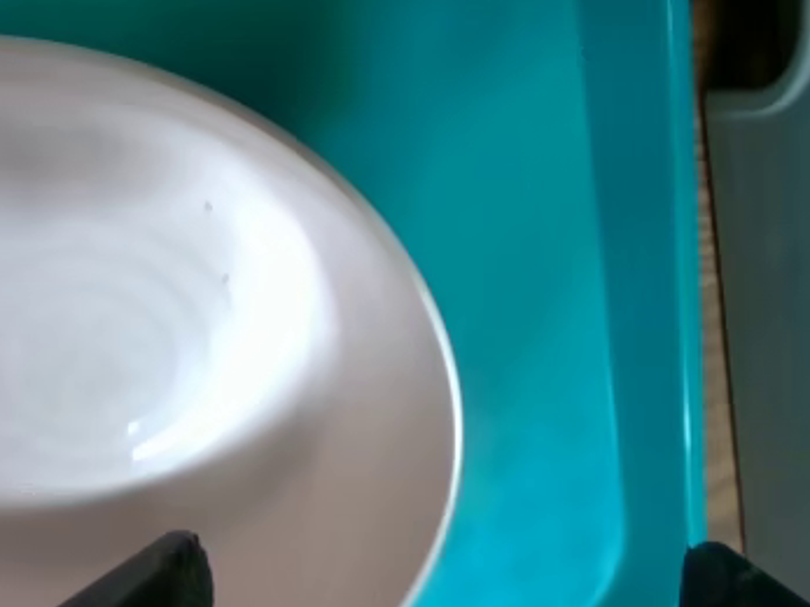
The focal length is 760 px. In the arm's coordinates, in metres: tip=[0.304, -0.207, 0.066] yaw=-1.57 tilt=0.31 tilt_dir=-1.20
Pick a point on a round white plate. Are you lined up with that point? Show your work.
Round white plate: pixel (75, 337)
Spot straight below the gripper: (367, 402)
Offset right in the picture ≈ -0.051 m
Offset up in the picture ≈ 0.009 m
Picture right, in the arm's axes = (cos(yaw), sin(yaw)) = (cos(-1.57), sin(-1.57)) = (0.001, -1.000)
Picture up, in the arm's axes = (-sin(yaw), cos(yaw)) = (1.000, 0.001)
Move = offset right · picture right + offset up · picture up = -0.051 · (0.001, -1.000) + 0.009 · (1.000, 0.001) = (0.009, 0.051) m
New position = tip + move = (0.304, -0.207) + (0.009, 0.051) = (0.313, -0.156) m
Distance to move = √(0.009² + 0.051²) = 0.052 m
Lined up (within 0.02 m)? 0.052 ≥ 0.02, so no
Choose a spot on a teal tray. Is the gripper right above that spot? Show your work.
Teal tray: pixel (437, 19)
Spot straight below the gripper: (367, 402)
Offset right in the picture ≈ 0.019 m
Offset up in the picture ≈ 0.066 m
Picture right, in the arm's axes = (cos(yaw), sin(yaw)) = (cos(-1.57), sin(-1.57)) = (0.001, -1.000)
Picture up, in the arm's axes = (-sin(yaw), cos(yaw)) = (1.000, 0.001)
Move = offset right · picture right + offset up · picture up = 0.019 · (0.001, -1.000) + 0.066 · (1.000, 0.001) = (0.066, -0.019) m
New position = tip + move = (0.304, -0.207) + (0.066, -0.019) = (0.370, -0.226) m
Distance to move = √(0.066² + (-0.019)²) = 0.069 m
Lined up (within 0.02 m)? 0.069 ≥ 0.02, so no
